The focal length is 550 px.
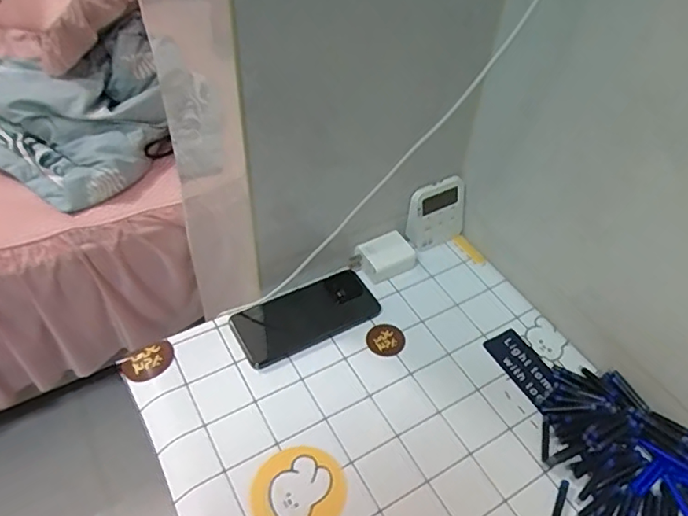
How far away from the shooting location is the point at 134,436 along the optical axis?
4.420ft

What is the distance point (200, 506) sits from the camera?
1.524 ft

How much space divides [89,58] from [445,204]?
2.812ft

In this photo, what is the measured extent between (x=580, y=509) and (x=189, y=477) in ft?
1.103

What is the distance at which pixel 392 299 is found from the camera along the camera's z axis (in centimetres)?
61.8

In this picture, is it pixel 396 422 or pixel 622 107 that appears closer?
pixel 622 107

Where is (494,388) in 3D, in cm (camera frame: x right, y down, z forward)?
(15.2, 13.1, 54.5)

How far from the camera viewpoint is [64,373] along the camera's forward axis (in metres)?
1.163

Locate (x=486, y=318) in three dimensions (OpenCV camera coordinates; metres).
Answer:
(0.160, 0.067, 0.607)

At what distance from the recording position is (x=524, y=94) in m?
0.514

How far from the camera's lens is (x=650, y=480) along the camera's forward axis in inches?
18.62

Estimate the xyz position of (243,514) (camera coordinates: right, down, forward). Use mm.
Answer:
(-81, 210, 457)

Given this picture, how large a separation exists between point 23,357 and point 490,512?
94.1 centimetres

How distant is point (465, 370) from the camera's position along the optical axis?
1.834 ft

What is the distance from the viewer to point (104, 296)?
108.2cm

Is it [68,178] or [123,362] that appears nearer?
[123,362]

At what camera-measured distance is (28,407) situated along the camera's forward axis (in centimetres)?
130.1

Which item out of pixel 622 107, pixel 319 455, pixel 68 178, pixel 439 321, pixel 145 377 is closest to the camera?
pixel 622 107

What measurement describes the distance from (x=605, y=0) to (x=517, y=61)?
0.106 meters

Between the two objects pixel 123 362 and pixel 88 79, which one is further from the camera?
pixel 88 79

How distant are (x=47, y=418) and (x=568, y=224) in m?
1.247

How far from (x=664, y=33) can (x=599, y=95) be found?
0.224 feet

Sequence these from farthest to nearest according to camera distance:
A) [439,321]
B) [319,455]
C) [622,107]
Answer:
[439,321] → [319,455] → [622,107]
